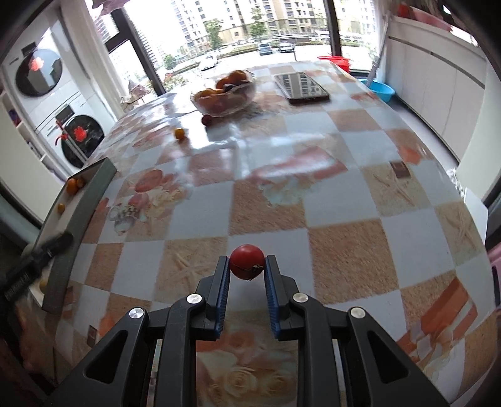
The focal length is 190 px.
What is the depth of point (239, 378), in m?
0.09
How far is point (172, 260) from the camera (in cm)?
16.3
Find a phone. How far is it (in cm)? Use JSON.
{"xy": [301, 87], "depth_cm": 29.0}
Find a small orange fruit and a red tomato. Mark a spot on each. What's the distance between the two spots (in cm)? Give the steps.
Small orange fruit: at (179, 133), depth ≈ 28.1 cm
Red tomato: at (247, 261), depth ≈ 11.3 cm
Gap across the image ≈ 19.3 cm
Depth gap = 28.1 − 11.3 = 16.8 cm
Straight-line distance = √(gap across the image² + depth gap²) = √(19.3² + 16.8²) = 25.6 cm
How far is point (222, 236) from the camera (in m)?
0.16
